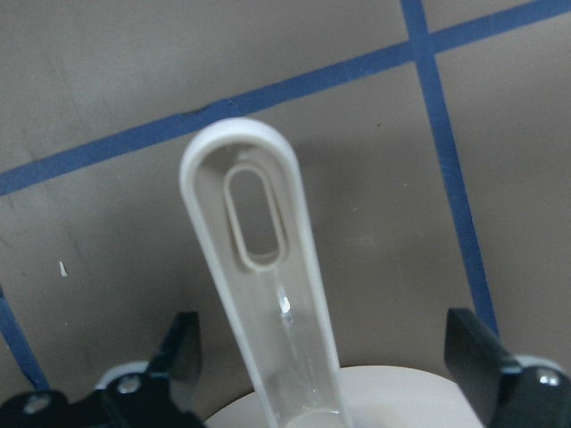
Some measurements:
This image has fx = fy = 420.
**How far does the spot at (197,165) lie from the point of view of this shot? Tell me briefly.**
From the viewpoint of this photo, the spot at (197,165) is 19.9 cm away.

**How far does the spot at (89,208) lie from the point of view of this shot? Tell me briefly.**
From the viewpoint of this photo, the spot at (89,208) is 20.1 cm away.

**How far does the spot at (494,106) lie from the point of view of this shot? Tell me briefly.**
From the viewpoint of this photo, the spot at (494,106) is 20.1 cm away.

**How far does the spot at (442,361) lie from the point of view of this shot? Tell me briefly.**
From the viewpoint of this photo, the spot at (442,361) is 22.6 cm away.

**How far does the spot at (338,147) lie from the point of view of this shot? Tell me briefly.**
From the viewpoint of this photo, the spot at (338,147) is 20.1 cm away.

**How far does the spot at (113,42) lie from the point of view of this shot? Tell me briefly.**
From the viewpoint of this photo, the spot at (113,42) is 18.7 cm away.

